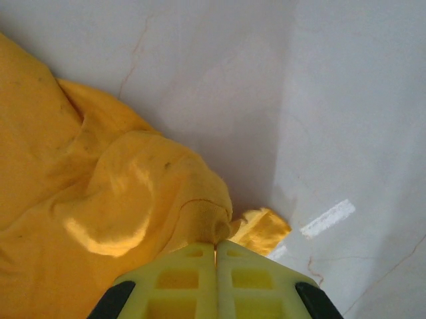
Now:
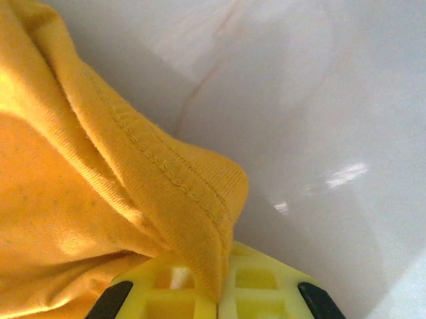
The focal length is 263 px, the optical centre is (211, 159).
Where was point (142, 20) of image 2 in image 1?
[100, 47]
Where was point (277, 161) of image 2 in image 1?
[166, 107]
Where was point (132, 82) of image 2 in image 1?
[96, 75]
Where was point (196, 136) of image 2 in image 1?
[126, 99]
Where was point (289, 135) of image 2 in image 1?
[170, 93]
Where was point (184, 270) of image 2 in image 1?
moved
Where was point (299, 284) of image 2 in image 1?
on the gripper
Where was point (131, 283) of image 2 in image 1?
on the gripper
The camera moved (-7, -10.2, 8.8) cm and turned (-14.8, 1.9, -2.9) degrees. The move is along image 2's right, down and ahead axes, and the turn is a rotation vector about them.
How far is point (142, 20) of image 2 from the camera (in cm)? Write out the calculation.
Same point in image 1: (100, 47)
Lens distortion: small
Corrected for the turn = (100, 47) rotated by (14.8, -1.9, 2.9) degrees = (78, -56)
Parallax in y = -56 − 20 = -76 px
Pixels from centre = -56 − 159 = -215 px
Depth = (focal length × move down − pixels from centre × move ahead) / parallax = (263 × (-10.2) − (-215) × 8.8) / (-76) = (-2682.6 − (-1892)) / (-76) = -790.6 / (-76) = 10.4 cm
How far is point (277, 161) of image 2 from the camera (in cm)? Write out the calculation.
Same point in image 1: (166, 107)
Lens distortion: small
Corrected for the turn = (166, 107) rotated by (14.8, -1.9, 2.9) degrees = (157, 27)
Parallax in y = 27 − 161 = -134 px
Pixels from centre = 27 − 159 = -132 px
Depth = (focal length × move down − pixels from centre × move ahead) / parallax = (263 × (-10.2) − (-132) × 8.8) / (-134) = (-2682.6 − (-1161.6)) / (-134) = -1521 / (-134) = 11.4 cm
